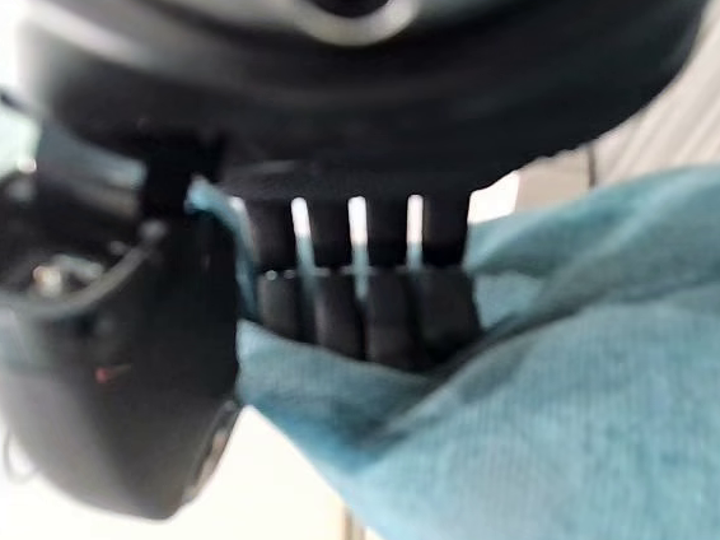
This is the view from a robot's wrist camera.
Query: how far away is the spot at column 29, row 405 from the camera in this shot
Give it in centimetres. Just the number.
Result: 6.7
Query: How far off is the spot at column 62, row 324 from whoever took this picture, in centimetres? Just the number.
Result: 6.2
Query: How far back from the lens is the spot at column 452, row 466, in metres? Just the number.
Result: 0.074
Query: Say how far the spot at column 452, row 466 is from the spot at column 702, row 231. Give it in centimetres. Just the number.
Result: 9.2
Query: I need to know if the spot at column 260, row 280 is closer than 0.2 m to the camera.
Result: yep
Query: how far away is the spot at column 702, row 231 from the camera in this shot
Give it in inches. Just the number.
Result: 3.9
